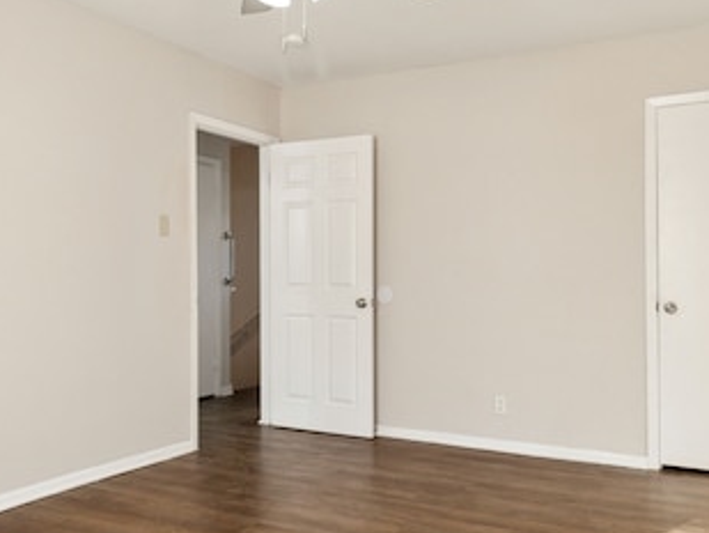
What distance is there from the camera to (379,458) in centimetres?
430

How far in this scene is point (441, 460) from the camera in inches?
168

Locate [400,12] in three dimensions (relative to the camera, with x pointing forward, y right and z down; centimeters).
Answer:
(382, 25, -136)

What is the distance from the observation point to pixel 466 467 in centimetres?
410

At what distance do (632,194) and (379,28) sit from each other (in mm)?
1778

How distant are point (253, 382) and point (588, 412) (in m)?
3.70

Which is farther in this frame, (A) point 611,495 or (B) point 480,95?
(B) point 480,95

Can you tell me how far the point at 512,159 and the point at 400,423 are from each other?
6.40ft

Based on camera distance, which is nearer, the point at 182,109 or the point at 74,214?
the point at 74,214

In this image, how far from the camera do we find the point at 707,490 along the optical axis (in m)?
3.64

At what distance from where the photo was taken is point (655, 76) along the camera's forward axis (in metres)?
4.13

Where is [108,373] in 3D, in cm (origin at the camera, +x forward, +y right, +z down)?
(393, -139, 61)

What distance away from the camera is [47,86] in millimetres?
3618

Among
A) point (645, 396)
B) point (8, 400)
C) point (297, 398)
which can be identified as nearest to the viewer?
point (8, 400)

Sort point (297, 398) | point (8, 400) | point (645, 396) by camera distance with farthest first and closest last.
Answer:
point (297, 398) → point (645, 396) → point (8, 400)

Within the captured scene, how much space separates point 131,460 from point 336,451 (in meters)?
1.26

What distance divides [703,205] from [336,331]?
2468 mm

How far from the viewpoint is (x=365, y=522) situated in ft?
10.4

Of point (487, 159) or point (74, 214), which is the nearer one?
point (74, 214)

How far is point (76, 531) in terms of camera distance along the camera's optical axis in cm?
306

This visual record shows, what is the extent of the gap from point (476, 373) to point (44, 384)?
2620mm

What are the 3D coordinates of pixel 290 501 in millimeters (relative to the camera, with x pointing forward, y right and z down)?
(3457, -322, 1189)

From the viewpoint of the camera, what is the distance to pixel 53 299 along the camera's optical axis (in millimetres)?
3620
